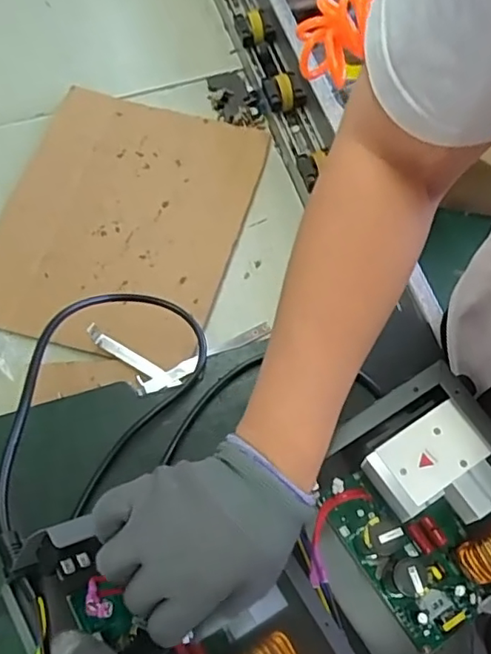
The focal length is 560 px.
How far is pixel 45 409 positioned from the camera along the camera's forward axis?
0.605 m

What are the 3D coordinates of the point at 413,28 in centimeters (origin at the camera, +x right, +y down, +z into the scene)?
(8.1, -13.8, 28.8)

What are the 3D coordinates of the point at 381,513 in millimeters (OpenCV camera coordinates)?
(114, 157, 446)

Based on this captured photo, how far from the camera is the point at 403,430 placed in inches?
16.27

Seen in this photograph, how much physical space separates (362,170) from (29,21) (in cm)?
90.3

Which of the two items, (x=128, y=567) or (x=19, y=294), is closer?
(x=128, y=567)

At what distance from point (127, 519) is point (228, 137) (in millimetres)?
707

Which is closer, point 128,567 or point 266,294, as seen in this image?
point 128,567

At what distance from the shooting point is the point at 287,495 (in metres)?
0.325

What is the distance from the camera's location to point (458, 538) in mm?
433

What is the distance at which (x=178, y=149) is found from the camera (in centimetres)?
88.9

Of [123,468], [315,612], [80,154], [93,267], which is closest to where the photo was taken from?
[315,612]

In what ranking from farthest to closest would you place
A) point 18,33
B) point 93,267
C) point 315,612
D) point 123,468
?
1. point 18,33
2. point 93,267
3. point 123,468
4. point 315,612

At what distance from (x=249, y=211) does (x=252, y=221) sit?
0.61 inches

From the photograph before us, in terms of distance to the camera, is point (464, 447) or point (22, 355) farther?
point (22, 355)

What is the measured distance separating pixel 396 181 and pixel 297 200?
0.519m

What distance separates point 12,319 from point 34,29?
0.549 meters

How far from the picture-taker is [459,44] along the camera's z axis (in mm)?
264

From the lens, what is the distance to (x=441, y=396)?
42.3 centimetres

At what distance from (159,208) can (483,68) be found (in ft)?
2.005

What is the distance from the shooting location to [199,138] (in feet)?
2.956

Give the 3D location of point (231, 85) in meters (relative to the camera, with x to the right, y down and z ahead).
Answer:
(-0.017, -0.359, 0.941)

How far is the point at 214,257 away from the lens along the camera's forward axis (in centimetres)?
79.9
